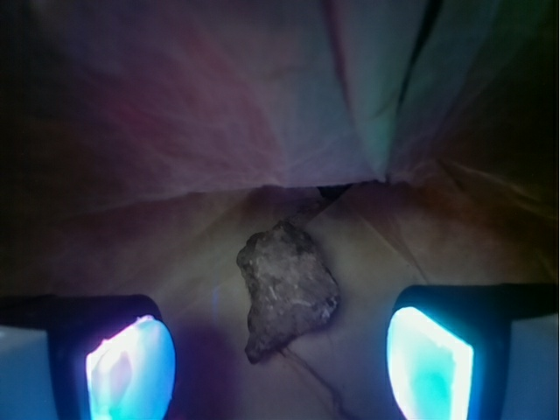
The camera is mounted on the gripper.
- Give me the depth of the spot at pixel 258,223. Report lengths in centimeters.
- Approximately 11.1 cm
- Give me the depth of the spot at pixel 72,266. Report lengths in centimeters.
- Approximately 9.3 cm
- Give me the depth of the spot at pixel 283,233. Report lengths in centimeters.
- Approximately 8.7 cm
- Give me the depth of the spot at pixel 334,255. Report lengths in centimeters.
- Approximately 10.6 cm
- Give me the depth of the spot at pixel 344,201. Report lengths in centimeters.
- Approximately 11.2 cm
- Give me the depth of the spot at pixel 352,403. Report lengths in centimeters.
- Approximately 8.9 cm
